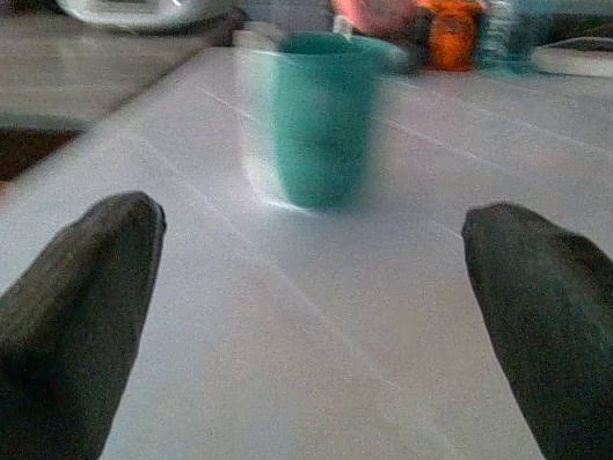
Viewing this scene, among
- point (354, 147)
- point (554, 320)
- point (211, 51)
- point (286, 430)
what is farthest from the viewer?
point (211, 51)

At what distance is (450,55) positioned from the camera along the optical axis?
60.6cm

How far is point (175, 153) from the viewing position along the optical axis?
0.345 m

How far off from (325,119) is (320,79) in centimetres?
2.3

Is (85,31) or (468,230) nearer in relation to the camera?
(468,230)

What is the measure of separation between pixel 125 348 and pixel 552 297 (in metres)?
0.067

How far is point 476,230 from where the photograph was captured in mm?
98

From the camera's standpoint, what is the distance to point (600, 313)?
0.065 m

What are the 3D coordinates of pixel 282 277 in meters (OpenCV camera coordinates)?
(-0.012, 0.022, 0.224)

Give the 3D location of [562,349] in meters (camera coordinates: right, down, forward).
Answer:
(0.037, 0.017, 0.071)

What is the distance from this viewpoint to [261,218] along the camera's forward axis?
26.9 centimetres

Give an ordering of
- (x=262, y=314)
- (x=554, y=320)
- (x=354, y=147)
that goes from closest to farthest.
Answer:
(x=554, y=320)
(x=262, y=314)
(x=354, y=147)

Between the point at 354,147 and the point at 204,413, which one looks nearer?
the point at 204,413

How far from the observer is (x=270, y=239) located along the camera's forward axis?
0.826 ft

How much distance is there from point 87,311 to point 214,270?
6.39 inches

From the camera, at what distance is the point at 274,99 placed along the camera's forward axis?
0.265 meters

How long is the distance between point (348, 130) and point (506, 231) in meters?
0.185

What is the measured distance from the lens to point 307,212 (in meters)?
0.277

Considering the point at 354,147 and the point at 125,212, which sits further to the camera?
the point at 354,147

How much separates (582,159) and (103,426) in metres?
0.409

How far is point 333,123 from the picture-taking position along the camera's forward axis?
0.258 metres

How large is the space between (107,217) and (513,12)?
642 millimetres

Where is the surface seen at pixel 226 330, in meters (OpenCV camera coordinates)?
(-0.033, 0.041, 0.192)
